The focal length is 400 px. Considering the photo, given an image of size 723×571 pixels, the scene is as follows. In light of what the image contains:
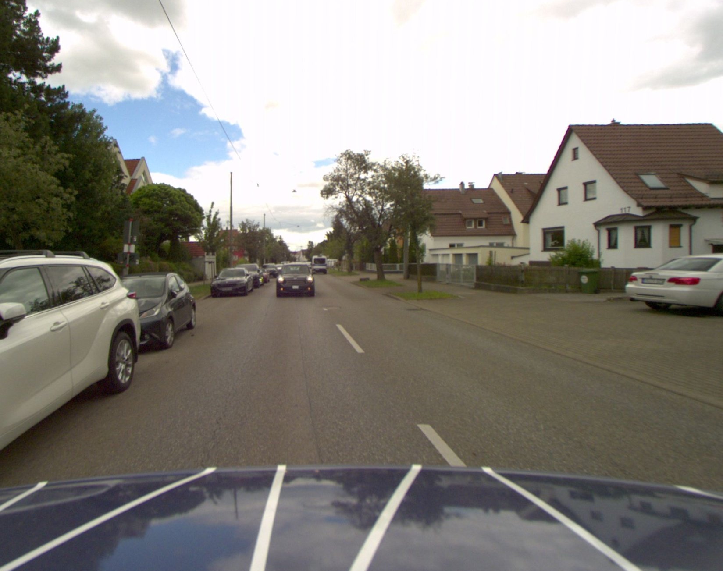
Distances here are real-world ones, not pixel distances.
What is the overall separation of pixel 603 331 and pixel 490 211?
42630 millimetres

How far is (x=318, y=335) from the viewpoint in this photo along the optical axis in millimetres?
9139

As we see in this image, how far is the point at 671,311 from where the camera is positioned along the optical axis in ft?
40.4

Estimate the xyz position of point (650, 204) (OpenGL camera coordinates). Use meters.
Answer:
(14.31, 4.26, -23.85)

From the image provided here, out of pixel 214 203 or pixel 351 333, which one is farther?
pixel 214 203

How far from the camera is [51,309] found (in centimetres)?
337

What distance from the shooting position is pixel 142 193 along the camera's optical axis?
29634mm

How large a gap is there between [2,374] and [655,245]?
91.7 feet

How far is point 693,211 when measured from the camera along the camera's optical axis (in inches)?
981

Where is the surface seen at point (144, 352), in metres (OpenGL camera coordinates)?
(-3.83, -1.18, -6.41)

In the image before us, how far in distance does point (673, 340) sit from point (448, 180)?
10965mm

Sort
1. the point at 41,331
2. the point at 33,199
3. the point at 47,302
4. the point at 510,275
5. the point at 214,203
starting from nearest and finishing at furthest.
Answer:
1. the point at 41,331
2. the point at 47,302
3. the point at 33,199
4. the point at 510,275
5. the point at 214,203

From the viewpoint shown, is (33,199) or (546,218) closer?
(33,199)

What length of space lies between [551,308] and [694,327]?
3.80 m

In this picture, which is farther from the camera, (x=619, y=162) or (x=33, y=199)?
(x=619, y=162)

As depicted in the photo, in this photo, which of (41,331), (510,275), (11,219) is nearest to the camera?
(41,331)

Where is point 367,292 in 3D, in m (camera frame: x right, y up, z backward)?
(0.01, -0.34, -22.82)

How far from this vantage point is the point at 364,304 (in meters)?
16.1

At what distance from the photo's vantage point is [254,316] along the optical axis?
1230 cm

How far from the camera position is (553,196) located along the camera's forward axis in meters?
30.1

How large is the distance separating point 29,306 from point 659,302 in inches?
493

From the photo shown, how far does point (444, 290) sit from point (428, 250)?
95.4ft

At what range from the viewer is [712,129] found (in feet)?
97.8
